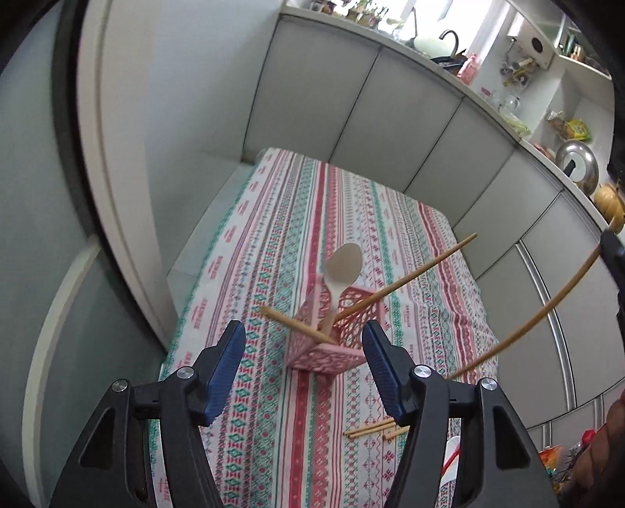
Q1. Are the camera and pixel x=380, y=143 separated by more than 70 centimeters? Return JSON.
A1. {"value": true}

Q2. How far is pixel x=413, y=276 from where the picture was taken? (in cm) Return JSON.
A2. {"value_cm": 22.3}

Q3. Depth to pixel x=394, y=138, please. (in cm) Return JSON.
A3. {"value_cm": 89.0}

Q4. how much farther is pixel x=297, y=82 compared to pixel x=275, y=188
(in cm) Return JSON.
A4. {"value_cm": 27.8}

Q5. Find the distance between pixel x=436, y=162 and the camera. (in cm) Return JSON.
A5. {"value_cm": 93.5}

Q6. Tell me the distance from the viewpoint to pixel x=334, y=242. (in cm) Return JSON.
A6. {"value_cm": 43.6}

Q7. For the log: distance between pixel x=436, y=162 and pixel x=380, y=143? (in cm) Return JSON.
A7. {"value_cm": 29.1}

